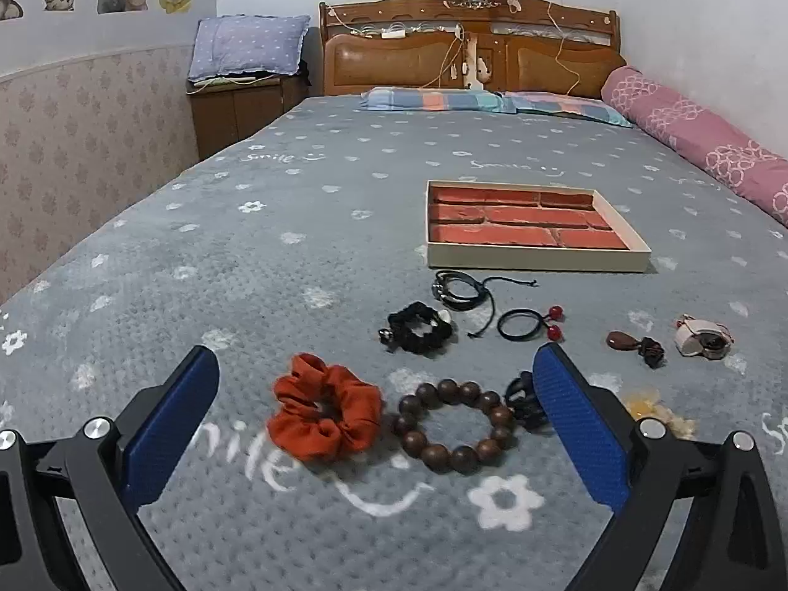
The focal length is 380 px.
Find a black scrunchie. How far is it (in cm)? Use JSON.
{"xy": [419, 327], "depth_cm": 39.2}
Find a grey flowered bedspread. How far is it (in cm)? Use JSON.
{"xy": [250, 281], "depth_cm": 45.8}
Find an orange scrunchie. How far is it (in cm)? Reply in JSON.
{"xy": [326, 414], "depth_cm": 26.8}
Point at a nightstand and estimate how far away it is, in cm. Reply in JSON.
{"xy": [241, 107], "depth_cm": 189.4}
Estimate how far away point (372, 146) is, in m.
1.054
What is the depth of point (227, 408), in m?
0.281
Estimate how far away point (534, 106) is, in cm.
157.6
